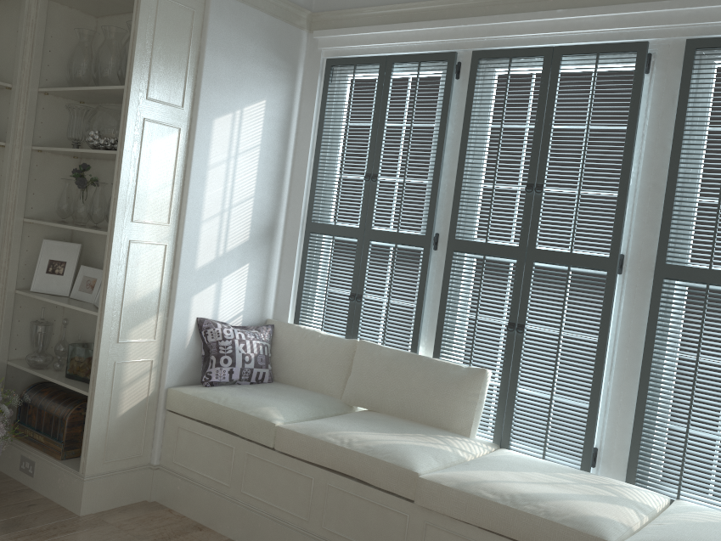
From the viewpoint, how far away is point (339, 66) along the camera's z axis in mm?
4329

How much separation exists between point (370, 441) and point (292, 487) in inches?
17.5

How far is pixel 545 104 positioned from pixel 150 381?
7.95ft

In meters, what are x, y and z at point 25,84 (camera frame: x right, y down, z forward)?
(-1.87, -1.04, 4.13)

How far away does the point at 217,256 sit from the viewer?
4.14 m

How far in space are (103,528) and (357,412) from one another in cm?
135

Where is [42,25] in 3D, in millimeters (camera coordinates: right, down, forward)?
(-1773, -1365, 4115)

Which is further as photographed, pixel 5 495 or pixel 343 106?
pixel 343 106

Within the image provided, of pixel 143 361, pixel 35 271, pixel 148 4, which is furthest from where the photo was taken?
pixel 35 271

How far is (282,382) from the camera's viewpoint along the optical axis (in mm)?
4309

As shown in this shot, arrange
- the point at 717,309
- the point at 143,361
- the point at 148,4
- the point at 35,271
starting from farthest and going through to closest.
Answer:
the point at 35,271, the point at 143,361, the point at 148,4, the point at 717,309

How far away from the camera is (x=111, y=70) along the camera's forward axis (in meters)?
3.99

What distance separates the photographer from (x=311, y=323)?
4.38 m

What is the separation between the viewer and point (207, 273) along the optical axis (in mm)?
4091

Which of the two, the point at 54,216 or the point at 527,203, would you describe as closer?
the point at 527,203

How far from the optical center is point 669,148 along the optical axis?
131 inches

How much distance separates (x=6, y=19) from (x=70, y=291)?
1.61 meters

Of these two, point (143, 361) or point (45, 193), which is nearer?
point (143, 361)

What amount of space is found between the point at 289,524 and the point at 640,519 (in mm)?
1504

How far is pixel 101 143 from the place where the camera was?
12.6 feet

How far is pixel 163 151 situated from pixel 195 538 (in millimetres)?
1905

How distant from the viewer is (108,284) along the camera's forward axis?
11.9 ft

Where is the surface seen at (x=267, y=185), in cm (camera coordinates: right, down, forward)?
(-54, -50, 438)
